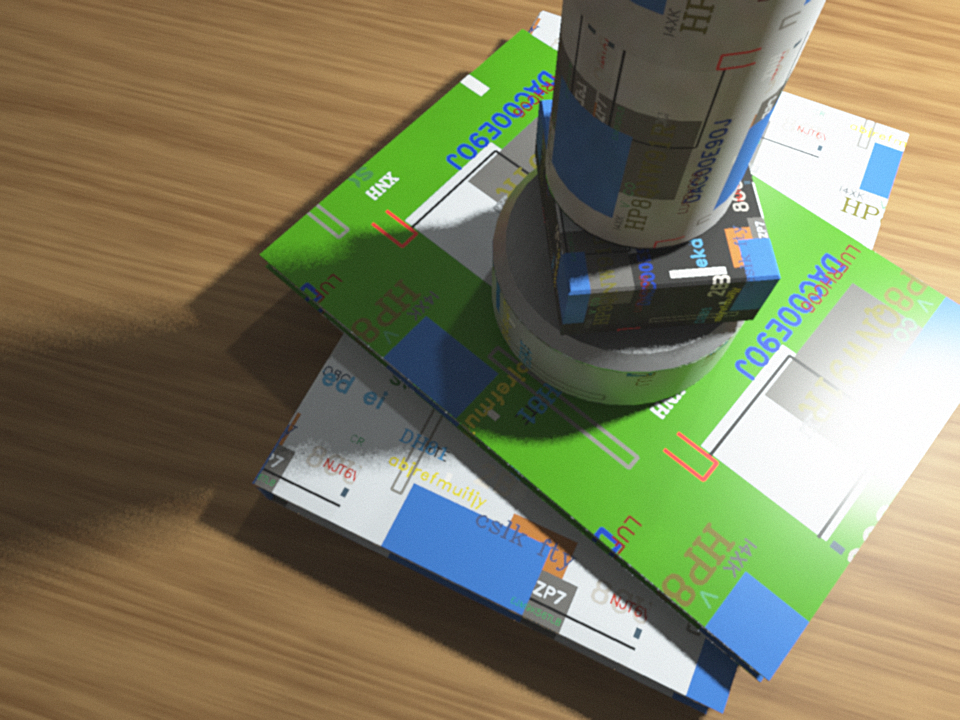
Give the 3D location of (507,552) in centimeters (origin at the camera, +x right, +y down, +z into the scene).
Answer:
(0.9, 6.1, 25.4)

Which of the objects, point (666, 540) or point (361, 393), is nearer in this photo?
point (666, 540)

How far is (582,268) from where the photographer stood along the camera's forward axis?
0.710 ft

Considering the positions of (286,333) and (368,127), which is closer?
(286,333)

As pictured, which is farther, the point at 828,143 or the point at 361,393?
the point at 828,143

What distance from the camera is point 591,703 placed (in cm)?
25.4

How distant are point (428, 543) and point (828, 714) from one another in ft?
0.450

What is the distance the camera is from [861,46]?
0.370 meters

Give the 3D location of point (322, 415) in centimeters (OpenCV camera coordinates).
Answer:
(-5.4, 1.9, 27.4)

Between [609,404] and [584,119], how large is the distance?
10.6 cm

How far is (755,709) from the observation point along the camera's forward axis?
25.3 centimetres

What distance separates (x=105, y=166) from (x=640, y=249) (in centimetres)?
24.6

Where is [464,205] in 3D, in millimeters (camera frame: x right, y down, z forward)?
(-6, -58, 299)

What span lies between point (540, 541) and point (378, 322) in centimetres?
9.2

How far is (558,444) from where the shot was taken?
10.22 inches

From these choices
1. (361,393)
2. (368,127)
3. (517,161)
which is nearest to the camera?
(361,393)

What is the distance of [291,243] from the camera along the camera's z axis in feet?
0.959

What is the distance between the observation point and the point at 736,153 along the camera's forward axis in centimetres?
18.5

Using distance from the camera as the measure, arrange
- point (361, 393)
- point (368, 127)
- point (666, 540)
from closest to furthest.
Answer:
1. point (666, 540)
2. point (361, 393)
3. point (368, 127)

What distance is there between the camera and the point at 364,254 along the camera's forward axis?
0.290m

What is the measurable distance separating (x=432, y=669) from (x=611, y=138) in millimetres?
175

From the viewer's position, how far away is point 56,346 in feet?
1.011

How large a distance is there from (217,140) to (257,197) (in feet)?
0.121
